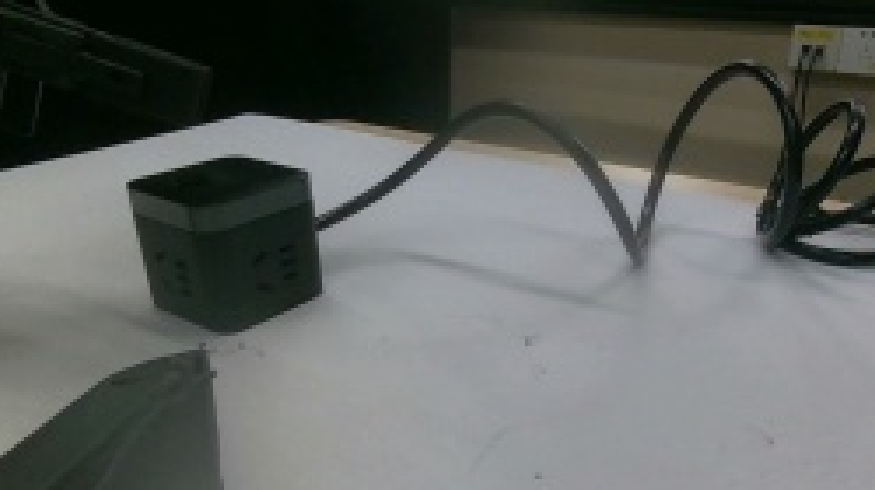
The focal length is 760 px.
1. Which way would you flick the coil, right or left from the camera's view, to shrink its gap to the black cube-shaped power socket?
left
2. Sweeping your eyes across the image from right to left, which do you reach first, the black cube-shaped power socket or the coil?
the coil
